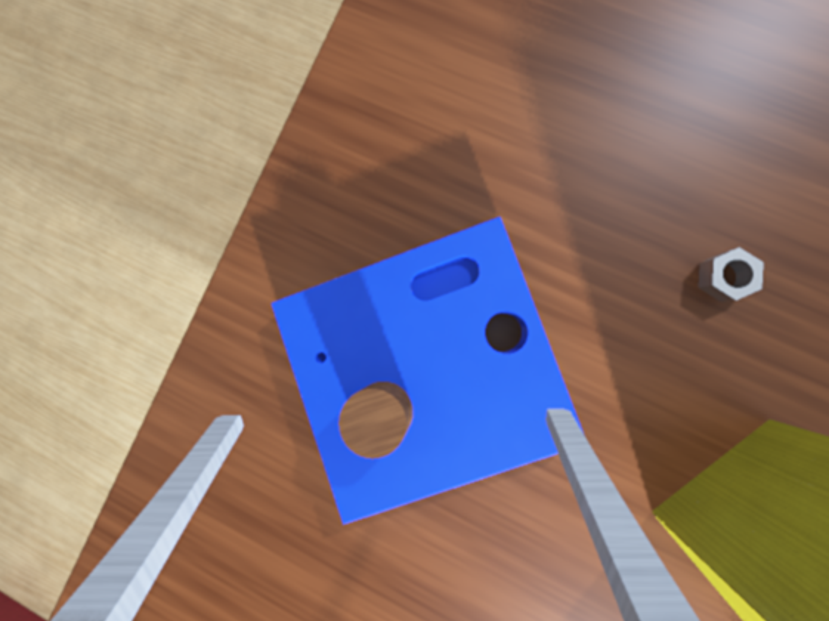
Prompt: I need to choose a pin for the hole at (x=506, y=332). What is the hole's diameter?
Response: roughly 0.018m

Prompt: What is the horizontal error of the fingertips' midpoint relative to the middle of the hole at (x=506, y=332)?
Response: roughly 0.043m

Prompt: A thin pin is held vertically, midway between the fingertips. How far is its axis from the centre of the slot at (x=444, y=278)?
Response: roughly 0.047m

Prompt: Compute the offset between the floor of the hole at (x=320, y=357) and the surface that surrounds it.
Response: roughly 0.004m

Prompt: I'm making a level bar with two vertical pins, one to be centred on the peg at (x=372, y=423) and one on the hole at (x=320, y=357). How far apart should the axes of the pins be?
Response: roughly 0.036m

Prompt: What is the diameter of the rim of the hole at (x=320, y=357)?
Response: roughly 0.005m

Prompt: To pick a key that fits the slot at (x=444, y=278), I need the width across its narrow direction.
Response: roughly 0.014m

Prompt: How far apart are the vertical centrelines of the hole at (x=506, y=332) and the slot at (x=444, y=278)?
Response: roughly 0.035m

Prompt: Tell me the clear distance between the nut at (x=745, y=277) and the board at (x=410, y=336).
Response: roughly 0.073m

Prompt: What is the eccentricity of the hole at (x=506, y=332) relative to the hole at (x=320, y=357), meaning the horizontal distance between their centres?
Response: roughly 0.081m

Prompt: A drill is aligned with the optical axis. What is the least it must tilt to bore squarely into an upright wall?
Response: roughly 83 deg

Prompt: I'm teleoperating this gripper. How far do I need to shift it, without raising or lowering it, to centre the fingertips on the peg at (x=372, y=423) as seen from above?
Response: roughly 0.019m

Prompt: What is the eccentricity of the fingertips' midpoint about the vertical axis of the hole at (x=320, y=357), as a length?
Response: roughly 0.045m

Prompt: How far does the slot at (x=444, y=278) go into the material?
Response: roughly 0.004m

